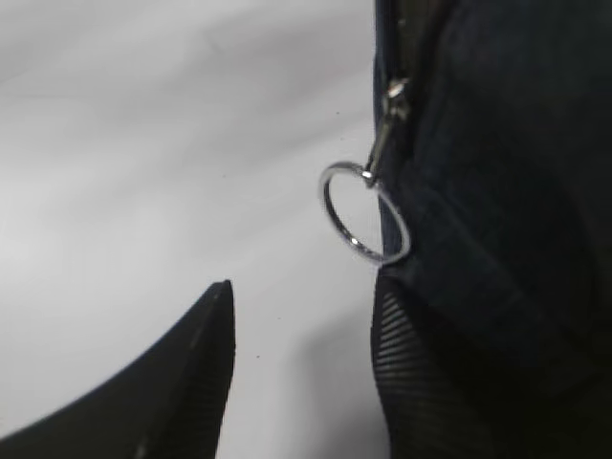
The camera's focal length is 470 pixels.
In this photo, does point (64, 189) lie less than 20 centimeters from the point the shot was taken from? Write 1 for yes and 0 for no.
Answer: 0
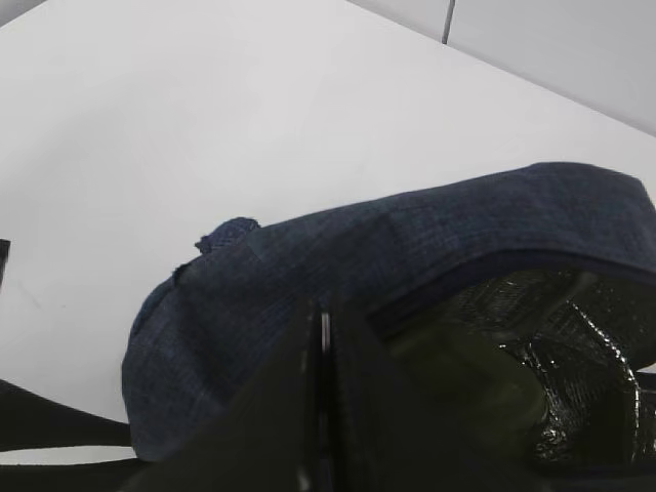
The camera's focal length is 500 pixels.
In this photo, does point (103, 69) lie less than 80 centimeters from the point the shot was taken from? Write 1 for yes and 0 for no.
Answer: 1
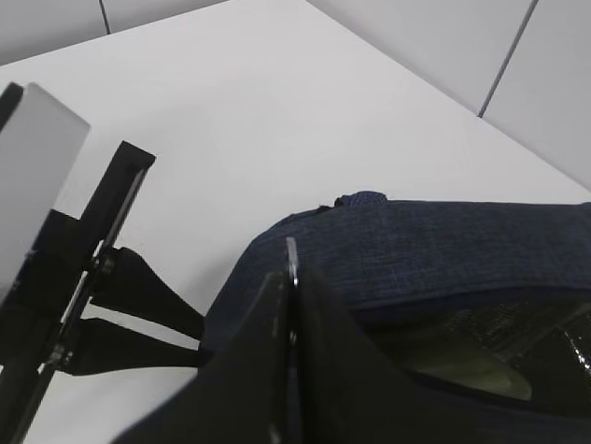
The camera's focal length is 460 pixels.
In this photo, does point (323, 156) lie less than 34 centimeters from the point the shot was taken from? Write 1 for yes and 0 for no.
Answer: 0
